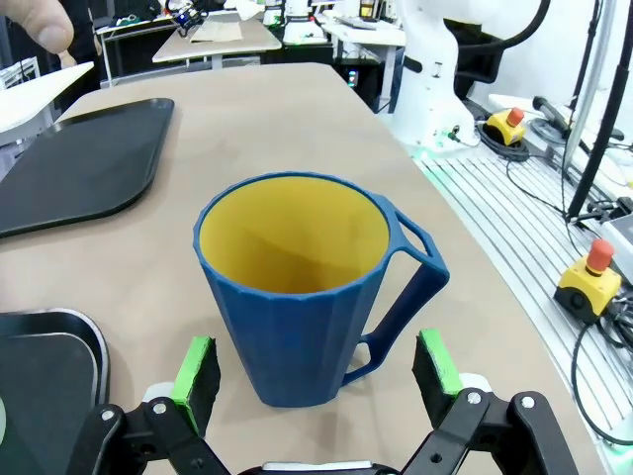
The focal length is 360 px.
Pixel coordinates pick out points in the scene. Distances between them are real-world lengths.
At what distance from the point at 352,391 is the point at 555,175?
0.817 metres

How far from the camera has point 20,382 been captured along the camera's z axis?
0.596 ft

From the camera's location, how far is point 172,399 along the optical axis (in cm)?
9.5

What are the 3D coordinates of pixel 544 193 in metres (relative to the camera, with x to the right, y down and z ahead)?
(0.498, -0.111, 0.662)

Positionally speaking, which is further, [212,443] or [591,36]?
[591,36]

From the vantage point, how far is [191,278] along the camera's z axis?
272mm

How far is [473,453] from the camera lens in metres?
0.173

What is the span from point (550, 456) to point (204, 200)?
0.348 metres

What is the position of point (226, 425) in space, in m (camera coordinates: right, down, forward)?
(-0.052, 0.106, 0.188)

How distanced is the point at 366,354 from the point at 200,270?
14.6cm

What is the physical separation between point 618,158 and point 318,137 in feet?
3.137

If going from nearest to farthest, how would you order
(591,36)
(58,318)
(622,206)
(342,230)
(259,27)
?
(342,230), (58,318), (622,206), (591,36), (259,27)

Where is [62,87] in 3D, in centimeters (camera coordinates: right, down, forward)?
(-75.7, -47.1, 80.9)

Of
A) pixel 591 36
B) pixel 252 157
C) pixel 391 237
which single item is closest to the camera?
pixel 391 237

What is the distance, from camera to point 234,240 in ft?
0.544

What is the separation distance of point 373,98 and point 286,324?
281.3 centimetres

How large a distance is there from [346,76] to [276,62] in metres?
1.000

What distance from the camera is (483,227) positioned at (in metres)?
0.561

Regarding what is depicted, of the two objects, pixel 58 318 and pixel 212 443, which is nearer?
pixel 212 443

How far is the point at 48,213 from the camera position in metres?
0.326

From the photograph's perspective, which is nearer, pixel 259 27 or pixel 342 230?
pixel 342 230

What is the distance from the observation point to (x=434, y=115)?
679 millimetres

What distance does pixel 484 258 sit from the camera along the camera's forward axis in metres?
0.299
